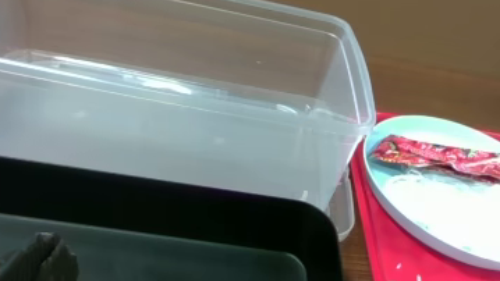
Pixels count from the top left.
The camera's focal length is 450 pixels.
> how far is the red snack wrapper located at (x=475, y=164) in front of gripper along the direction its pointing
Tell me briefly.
252 mm or so.
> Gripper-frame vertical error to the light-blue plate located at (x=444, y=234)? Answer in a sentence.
The up/down move of the end effector in its own frame that lines it up with the light-blue plate located at (x=444, y=234) is 181 mm down.
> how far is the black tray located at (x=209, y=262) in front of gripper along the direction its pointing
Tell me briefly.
142 mm or so.
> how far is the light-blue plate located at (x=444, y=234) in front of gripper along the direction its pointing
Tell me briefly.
201 mm or so.
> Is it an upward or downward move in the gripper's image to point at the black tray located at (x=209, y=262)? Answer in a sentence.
That's a move down.
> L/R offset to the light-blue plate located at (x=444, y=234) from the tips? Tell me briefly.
Roughly 121 mm right for the light-blue plate located at (x=444, y=234).
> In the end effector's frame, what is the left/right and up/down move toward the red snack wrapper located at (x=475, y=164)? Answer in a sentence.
In the gripper's frame, pointing the fingers straight at the red snack wrapper located at (x=475, y=164) calls for a shift of 158 mm right and 150 mm down.
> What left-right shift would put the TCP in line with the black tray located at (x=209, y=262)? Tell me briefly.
For the black tray located at (x=209, y=262): 52 mm left.
